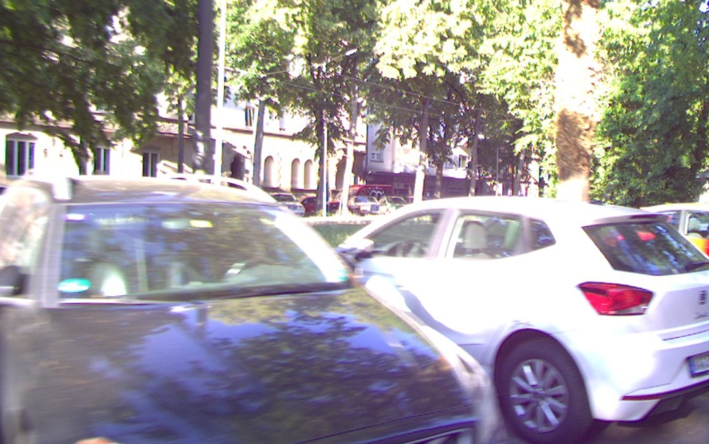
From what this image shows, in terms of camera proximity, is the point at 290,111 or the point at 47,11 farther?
the point at 290,111

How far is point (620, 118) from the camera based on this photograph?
26.6 meters

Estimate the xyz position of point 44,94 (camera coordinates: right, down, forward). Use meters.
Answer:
(-4.46, -1.78, 10.21)

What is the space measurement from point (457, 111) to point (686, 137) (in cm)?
2173

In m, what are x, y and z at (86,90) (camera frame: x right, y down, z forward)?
(-4.23, -2.02, 11.13)

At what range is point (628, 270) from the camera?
12.5ft

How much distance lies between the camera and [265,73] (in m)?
28.7

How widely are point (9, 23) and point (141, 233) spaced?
9471 millimetres

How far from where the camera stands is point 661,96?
2159 cm

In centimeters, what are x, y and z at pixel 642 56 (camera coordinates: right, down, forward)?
(1238, -679, 2800)

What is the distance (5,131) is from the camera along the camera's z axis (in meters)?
35.2

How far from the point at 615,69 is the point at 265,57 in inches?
606

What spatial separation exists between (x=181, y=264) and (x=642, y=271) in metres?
2.53

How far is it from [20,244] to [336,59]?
33987 millimetres

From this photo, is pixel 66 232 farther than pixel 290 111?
No

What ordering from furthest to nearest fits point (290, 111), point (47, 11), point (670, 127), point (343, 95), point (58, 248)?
point (290, 111) > point (343, 95) > point (670, 127) > point (47, 11) > point (58, 248)

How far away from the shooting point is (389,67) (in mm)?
29771

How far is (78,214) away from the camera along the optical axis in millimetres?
3444

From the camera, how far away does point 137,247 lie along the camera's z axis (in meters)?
3.35

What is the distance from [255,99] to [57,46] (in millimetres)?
19309

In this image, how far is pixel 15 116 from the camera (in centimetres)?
1191

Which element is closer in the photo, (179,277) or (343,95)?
(179,277)

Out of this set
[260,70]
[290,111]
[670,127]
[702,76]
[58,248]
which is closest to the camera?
[58,248]
